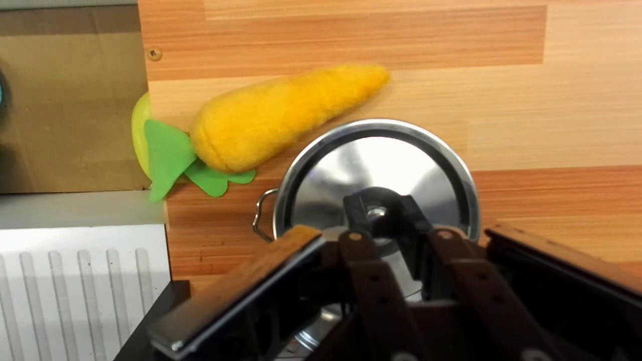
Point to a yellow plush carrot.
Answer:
[286,118]

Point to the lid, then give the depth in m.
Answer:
[346, 176], 0.179 m

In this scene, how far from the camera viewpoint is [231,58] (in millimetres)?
211

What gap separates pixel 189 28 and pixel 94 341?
0.21 m

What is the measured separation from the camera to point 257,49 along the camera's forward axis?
0.691 feet

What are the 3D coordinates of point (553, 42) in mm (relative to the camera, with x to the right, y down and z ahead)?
(132, -79, 209)

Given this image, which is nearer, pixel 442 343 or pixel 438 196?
pixel 442 343

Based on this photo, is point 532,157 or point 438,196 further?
point 532,157

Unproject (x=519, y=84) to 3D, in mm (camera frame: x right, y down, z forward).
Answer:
(115, -56, 213)

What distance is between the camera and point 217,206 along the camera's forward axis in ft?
0.74

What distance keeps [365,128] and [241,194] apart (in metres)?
0.09

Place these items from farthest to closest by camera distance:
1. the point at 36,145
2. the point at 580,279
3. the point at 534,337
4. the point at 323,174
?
1. the point at 36,145
2. the point at 323,174
3. the point at 580,279
4. the point at 534,337

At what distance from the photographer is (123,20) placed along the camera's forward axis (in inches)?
11.20

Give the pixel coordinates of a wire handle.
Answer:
[258,216]

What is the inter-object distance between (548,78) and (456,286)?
0.17 meters

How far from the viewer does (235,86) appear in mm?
214

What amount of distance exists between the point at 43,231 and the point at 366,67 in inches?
8.67

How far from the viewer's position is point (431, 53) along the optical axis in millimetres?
210

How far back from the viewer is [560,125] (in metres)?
0.22

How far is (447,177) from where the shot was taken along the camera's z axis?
7.08 inches
